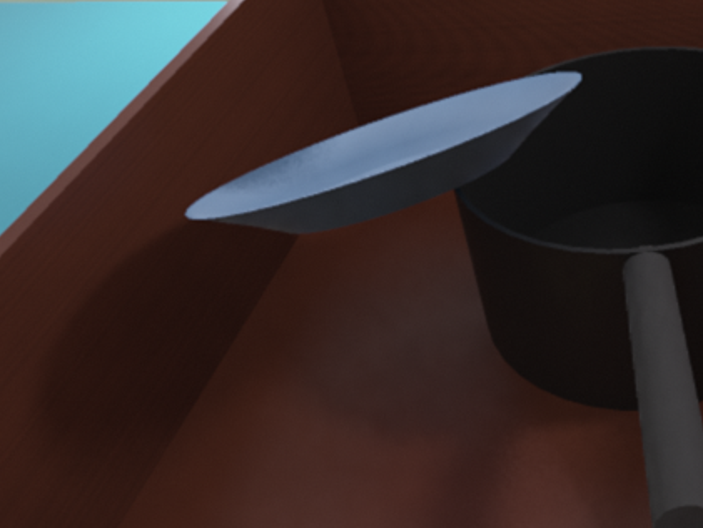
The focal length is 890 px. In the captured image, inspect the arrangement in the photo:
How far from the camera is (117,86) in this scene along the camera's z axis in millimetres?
991

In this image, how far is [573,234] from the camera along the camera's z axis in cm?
60.2

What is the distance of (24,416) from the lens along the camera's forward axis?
1.473 feet

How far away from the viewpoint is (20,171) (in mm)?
891

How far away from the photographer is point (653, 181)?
23.62 inches

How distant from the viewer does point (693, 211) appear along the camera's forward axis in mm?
589

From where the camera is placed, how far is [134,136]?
51.9 cm

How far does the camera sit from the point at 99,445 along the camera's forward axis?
496mm
